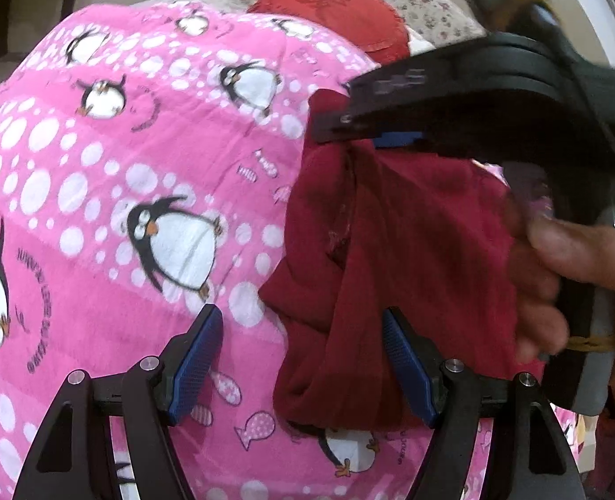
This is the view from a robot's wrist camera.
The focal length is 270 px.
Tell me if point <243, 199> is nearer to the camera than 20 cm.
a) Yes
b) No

a) Yes

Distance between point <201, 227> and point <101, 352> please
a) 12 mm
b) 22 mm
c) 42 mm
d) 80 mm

d) 80 mm

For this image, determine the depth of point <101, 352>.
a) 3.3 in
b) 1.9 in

a) 3.3 in

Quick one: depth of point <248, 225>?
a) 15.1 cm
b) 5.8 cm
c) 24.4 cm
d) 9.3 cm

a) 15.1 cm

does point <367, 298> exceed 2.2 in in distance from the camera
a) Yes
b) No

a) Yes

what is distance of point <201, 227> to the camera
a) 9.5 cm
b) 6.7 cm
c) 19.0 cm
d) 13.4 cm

d) 13.4 cm

